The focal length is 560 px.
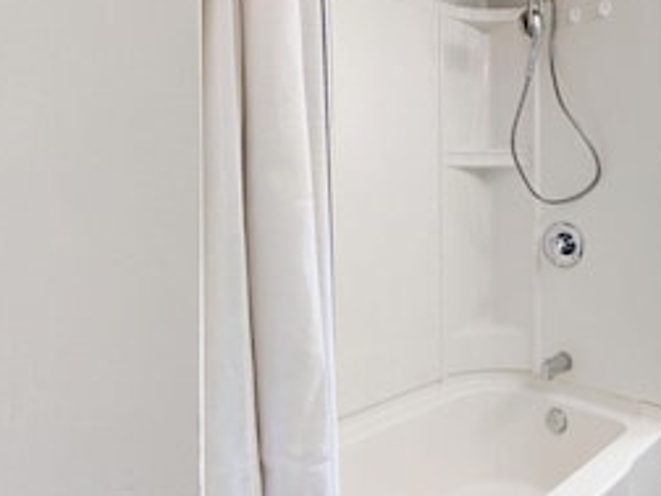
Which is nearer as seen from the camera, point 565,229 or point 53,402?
point 53,402

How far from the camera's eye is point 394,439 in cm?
192

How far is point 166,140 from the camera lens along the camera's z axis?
0.44 meters

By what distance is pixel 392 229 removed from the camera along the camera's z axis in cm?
195

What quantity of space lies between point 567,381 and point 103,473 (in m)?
1.85

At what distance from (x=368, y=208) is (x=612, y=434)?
1083mm

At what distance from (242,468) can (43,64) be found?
43 centimetres

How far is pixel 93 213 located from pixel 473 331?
192cm

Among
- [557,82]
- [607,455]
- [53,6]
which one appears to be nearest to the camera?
[53,6]

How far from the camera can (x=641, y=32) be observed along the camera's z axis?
154 centimetres

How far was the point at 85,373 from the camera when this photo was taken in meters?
0.42

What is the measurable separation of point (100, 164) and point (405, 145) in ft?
5.31

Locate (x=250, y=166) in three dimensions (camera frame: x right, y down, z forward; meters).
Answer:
(-0.07, -0.09, 0.62)

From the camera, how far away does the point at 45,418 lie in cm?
41

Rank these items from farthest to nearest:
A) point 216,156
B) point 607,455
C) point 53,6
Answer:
1. point 607,455
2. point 216,156
3. point 53,6

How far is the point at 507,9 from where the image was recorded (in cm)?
199

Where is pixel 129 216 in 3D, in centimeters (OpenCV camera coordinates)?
(-13, -3, 43)

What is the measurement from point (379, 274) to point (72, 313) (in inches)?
61.7

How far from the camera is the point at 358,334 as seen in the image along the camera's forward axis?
190 cm

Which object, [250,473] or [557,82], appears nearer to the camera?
[250,473]

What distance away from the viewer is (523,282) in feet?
6.80

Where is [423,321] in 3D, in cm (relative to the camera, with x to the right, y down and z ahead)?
(37, 26, 205)
